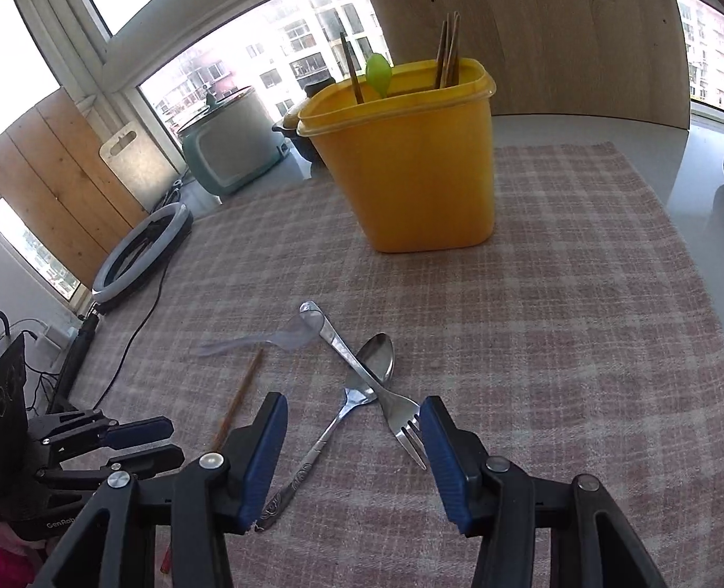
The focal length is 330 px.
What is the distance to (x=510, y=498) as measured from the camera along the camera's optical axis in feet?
0.194

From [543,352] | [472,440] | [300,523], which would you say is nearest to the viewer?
[472,440]

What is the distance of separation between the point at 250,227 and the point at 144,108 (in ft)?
1.891

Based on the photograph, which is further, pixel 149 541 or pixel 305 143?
pixel 305 143

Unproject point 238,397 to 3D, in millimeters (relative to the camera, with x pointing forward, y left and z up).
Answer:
(247, 103, -85)

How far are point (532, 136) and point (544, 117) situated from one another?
0.086 metres

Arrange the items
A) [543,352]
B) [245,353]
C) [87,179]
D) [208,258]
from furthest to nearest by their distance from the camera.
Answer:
1. [87,179]
2. [208,258]
3. [245,353]
4. [543,352]

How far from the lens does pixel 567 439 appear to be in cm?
15.0

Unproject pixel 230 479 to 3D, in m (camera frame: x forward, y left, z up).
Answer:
(0.067, 0.033, -0.047)

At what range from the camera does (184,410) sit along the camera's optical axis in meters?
0.256

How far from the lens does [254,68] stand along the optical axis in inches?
21.49

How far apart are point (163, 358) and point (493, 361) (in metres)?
0.334

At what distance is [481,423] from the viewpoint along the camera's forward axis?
17.8 centimetres

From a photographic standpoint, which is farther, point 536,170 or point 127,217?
point 127,217

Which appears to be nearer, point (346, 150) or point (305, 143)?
point (346, 150)

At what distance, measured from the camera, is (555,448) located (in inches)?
5.91

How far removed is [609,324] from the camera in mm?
183

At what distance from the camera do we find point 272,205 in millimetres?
438

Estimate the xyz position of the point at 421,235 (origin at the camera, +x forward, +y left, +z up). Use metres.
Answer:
(0.267, -0.050, 0.049)

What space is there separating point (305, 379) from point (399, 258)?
5.25 inches

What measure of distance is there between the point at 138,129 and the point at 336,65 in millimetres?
512

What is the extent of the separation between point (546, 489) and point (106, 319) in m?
0.612

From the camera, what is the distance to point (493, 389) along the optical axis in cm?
18.9
